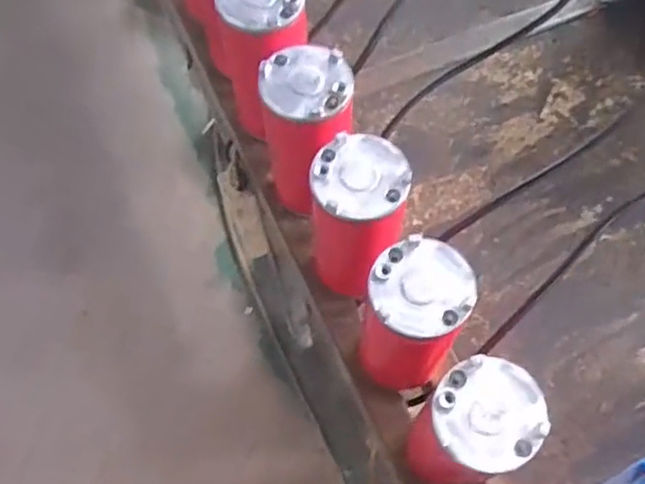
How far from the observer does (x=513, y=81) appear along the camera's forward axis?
73.4cm

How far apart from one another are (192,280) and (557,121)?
47.44 inches

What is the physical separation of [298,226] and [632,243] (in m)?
0.36

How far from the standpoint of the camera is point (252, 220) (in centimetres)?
82.0

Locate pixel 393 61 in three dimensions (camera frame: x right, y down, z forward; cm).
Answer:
(8.7, -21.8, 75.7)

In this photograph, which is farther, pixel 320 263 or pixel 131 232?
pixel 131 232

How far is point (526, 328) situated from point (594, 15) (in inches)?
17.52

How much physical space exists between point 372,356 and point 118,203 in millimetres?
1341

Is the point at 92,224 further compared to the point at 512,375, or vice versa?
the point at 92,224

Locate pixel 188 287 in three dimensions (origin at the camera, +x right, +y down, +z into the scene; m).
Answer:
(-0.357, 0.126, 1.696)

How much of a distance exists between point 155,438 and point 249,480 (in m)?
0.65

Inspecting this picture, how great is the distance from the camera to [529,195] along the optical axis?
654mm

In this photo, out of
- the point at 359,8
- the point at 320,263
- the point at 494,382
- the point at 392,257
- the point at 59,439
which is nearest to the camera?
the point at 494,382

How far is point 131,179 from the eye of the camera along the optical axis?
177.6 centimetres

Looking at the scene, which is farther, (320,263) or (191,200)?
(191,200)

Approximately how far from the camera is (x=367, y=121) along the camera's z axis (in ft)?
2.37

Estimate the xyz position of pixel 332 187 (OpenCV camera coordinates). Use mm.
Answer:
(9, -41, 475)

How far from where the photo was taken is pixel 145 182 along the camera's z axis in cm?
176.4

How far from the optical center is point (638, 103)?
0.70 metres

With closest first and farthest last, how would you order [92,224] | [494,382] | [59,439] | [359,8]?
[494,382]
[359,8]
[92,224]
[59,439]

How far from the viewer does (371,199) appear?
1.529 ft

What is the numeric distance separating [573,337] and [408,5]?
0.45m

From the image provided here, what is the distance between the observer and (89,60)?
6.166 ft
